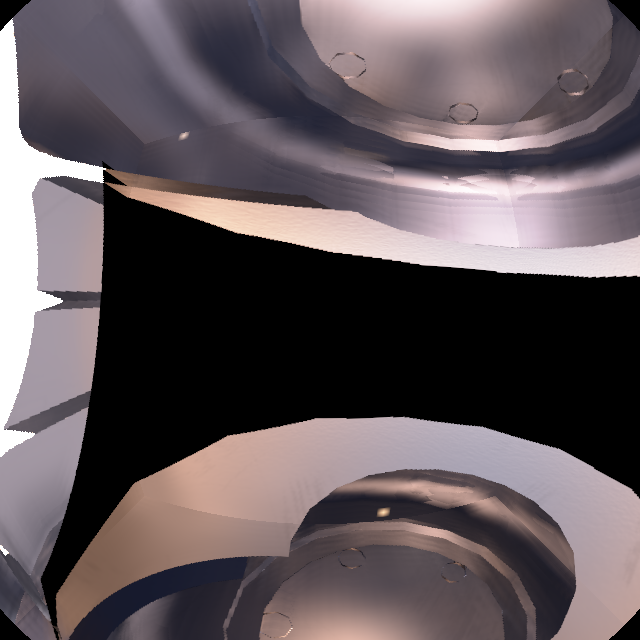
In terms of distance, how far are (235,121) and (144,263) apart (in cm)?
2.2

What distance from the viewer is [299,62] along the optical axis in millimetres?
17

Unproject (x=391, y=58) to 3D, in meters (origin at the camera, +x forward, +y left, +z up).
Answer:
(0.016, -0.007, 0.026)

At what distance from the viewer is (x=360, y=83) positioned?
20 millimetres

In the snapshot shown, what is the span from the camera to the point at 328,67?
1.8cm

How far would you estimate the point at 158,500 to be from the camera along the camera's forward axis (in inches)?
0.58

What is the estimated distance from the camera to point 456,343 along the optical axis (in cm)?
3.4

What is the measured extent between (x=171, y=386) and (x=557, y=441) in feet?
0.157

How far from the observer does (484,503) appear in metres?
0.031

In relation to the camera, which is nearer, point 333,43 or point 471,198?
point 333,43

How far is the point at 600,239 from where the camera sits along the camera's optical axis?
1.9cm

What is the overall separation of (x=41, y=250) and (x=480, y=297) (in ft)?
0.155

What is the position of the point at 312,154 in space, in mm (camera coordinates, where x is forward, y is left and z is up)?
(33, 1, 25)

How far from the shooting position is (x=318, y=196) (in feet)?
0.117

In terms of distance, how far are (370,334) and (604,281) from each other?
3.4cm

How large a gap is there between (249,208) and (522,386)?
0.040 meters

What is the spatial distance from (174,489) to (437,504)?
0.043m

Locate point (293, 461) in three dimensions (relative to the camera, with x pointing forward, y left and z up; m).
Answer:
(0.024, 0.003, -0.015)

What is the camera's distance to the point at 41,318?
0.010 m

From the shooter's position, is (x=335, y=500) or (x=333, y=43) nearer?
(x=333, y=43)
